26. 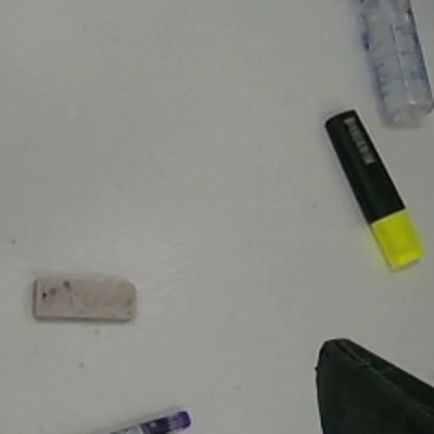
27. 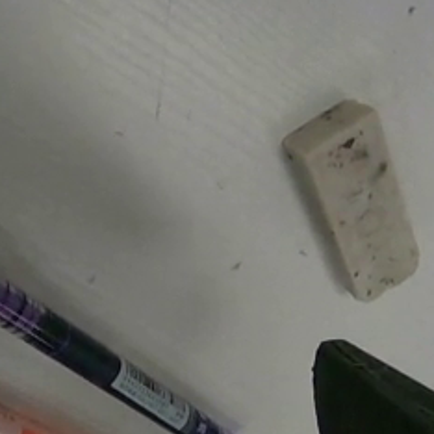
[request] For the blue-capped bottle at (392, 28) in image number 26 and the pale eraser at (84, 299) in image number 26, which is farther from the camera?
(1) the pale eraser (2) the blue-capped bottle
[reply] 2
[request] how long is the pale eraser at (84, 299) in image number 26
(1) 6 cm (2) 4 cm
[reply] 1
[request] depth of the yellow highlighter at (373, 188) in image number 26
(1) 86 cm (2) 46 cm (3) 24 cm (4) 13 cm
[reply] 2
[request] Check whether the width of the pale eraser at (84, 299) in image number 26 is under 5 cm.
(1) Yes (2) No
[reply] 1
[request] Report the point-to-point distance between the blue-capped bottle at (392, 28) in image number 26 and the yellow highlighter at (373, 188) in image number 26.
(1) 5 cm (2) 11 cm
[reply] 2
